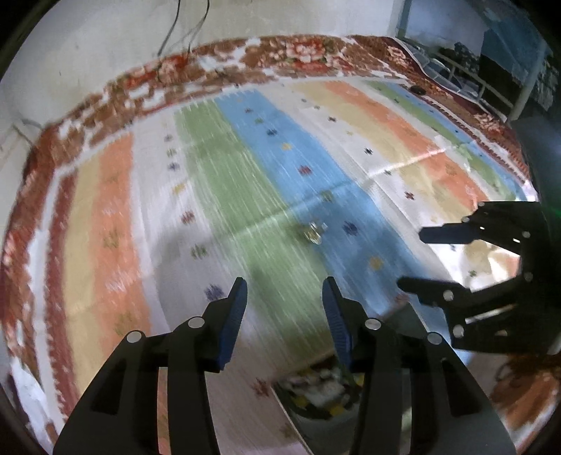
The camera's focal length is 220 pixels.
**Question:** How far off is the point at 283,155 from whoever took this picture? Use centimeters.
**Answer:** The point at 283,155 sits about 34.2 centimeters away.

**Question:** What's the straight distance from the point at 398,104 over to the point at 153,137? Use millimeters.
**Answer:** The distance is about 684 millimeters.

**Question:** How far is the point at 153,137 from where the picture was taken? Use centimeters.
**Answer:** It's about 37.8 centimeters away.

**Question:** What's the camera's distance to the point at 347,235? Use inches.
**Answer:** Roughly 10.7 inches.

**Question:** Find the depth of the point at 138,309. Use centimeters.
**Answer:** About 20.6 centimeters.

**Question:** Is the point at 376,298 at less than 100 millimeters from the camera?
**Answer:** Nope

